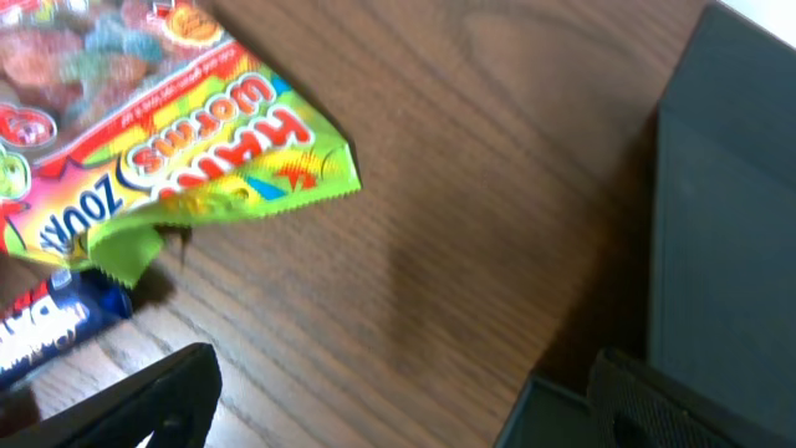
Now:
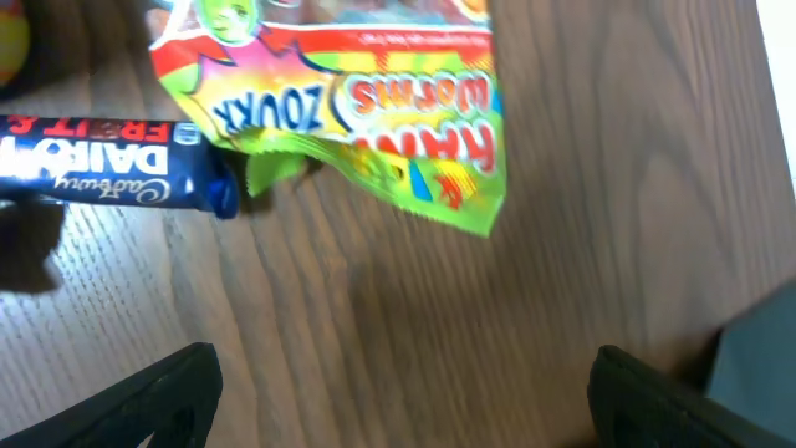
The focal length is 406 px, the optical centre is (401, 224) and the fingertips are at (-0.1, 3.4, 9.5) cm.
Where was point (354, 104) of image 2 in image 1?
[143, 168]
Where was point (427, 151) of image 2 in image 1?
[230, 161]
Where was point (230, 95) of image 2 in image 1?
[41, 227]
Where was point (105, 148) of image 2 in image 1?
[7, 325]
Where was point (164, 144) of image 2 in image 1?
[46, 294]
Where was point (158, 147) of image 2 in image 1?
[43, 299]
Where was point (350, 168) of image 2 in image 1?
[182, 216]
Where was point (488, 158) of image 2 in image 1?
[296, 130]
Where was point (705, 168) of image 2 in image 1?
out of view
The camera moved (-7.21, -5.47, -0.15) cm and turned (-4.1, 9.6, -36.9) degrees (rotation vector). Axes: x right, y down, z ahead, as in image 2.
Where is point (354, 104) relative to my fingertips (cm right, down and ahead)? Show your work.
Match in image 1: (143, 168)
Lens distortion: small
Corrected for the turn = (143, 168) rotated by (4.1, -9.6, 36.9) degrees = (144, -58)
Parallax in x = 144 - 354 = -210 px
Pixels from centre = 144 - 401 = -257 px
Depth = (focal length × move right - pixels from centre × move ahead) / parallax = (406 × (-7.21) - (-257) × (-0.15)) / (-210) = (-2927.26 - 38.55) / (-210) = -2965.81 / (-210) = 14.1 cm
Right of the camera = (x - centre x) × depth / focal length = (354 - 401) × 14.1 / 406 = -1.6 cm
Down from the camera = (y - centre y) × depth / focal length = (104 - 224) × 14.1 / 406 = -4.2 cm
Offset = (right, down, depth) - fingertips = (-1.6, -4.2, 14.1) - (-0.1, 3.4, 9.5) = (-1.5, -7.6, 4.6) cm
Between the fingers? no
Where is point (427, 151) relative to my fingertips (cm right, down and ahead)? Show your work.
Match in image 1: (230, 161)
Lens distortion: small
Corrected for the turn = (230, 161) rotated by (4.1, -9.6, 36.9) degrees = (235, 4)
Parallax in x = 235 - 427 = -192 px
Pixels from centre = 235 - 401 = -166 px
Depth = (focal length × move right - pixels from centre × move ahead) / parallax = (406 × (-7.21) - (-166) × (-0.15)) / (-192) = (-2927.26 - 24.9) / (-192) = -2952.16 / (-192) = 15.4 cm
Right of the camera = (x - centre x) × depth / focal length = (427 - 401) × 15.4 / 406 = 1.0 cm
Down from the camera = (y - centre y) × depth / focal length = (151 - 224) × 15.4 / 406 = -2.8 cm
Offset = (right, down, depth) - fingertips = (1.0, -2.8, 15.4) - (-0.1, 3.4, 9.5) = (1.1, -6.2, 5.9) cm
Between the fingers? no
